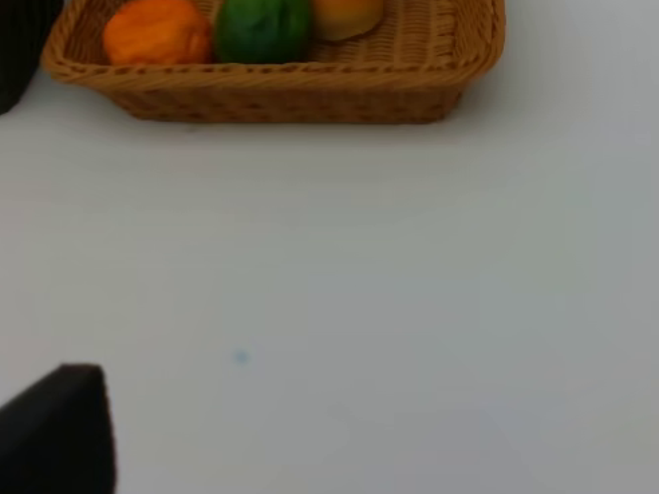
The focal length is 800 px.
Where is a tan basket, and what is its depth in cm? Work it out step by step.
Pixel: (403, 72)
Edge pixels: (60, 16), (504, 16)
Size in the image = 504 − 60 = 444 px
True size ≈ 28.9 cm
Distance from the camera = focal length × true size ÷ size in the image = 800 × 28.9 ÷ 444 = 52.1 cm
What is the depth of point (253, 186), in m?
0.514
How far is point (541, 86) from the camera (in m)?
0.561
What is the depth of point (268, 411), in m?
0.407
